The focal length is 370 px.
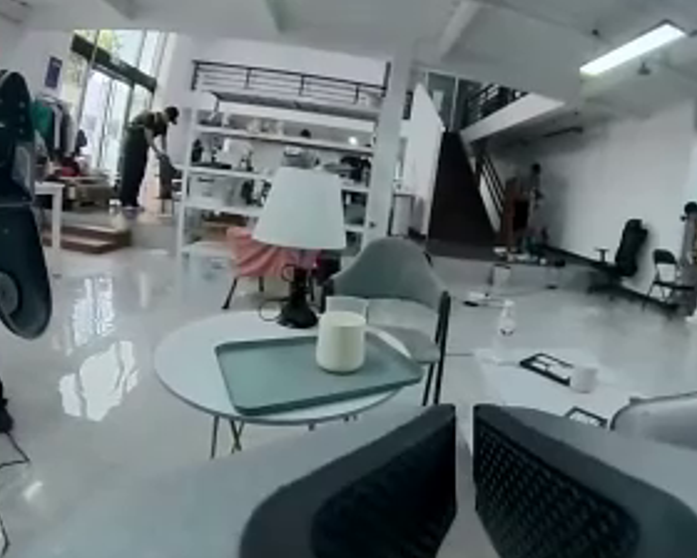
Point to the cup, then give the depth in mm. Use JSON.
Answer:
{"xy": [342, 340], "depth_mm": 667}

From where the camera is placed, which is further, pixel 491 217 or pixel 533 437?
pixel 491 217

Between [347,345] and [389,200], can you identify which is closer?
[347,345]

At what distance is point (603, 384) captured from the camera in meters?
1.105

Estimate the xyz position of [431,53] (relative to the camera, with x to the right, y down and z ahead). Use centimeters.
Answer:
(85.9, -263.2, 384.7)

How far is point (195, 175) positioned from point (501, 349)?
3.629 m

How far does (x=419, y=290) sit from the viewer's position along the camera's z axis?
5.361ft

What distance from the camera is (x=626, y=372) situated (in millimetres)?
2152

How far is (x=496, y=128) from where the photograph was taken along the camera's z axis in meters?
4.951

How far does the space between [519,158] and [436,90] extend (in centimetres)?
178.2

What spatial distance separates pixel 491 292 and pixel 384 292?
2.838 meters

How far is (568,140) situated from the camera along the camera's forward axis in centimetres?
503.1

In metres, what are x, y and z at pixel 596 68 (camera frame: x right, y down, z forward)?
(2.233, -1.979, 2.649)

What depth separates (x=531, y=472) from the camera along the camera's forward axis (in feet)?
0.250

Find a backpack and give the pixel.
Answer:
[3,143]

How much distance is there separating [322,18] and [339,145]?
1.496 m

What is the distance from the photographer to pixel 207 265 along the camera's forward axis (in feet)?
12.548

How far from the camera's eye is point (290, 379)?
2.141ft

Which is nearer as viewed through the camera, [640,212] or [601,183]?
[640,212]
